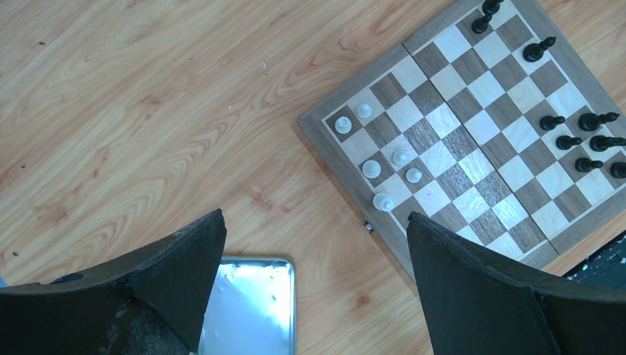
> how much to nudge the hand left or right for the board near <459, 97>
15 centimeters to the right
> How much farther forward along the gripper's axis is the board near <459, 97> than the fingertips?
21 centimeters
